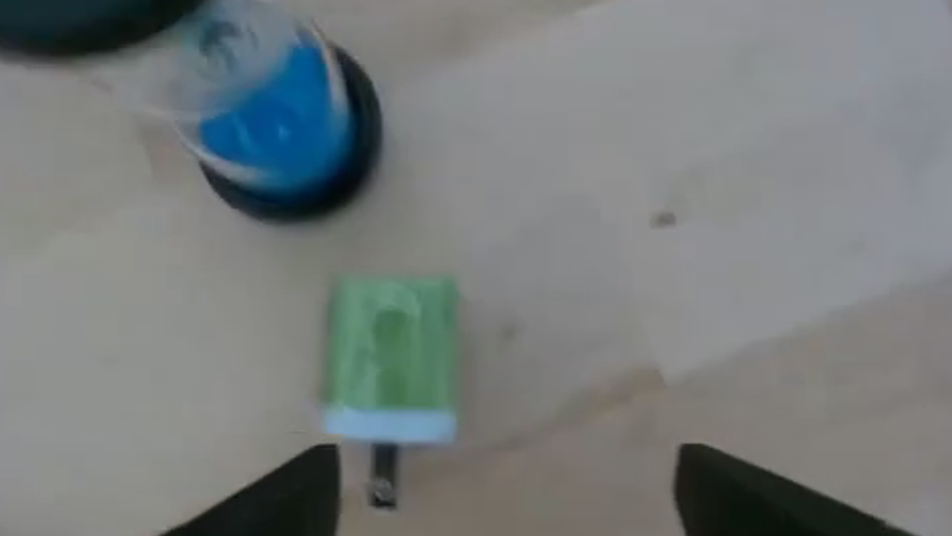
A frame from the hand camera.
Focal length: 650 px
Input: Would a line sliding down from the top of the photo reach the blue hourglass at pixel (x=280, y=123) before the small prong at pixel (x=384, y=474)?
Output: yes
Input: Once the picture is rotated 180 degrees, which would have the smaller top-origin y pixel value, the small prong at pixel (x=384, y=474) or the blue hourglass at pixel (x=280, y=123)?
Output: the small prong
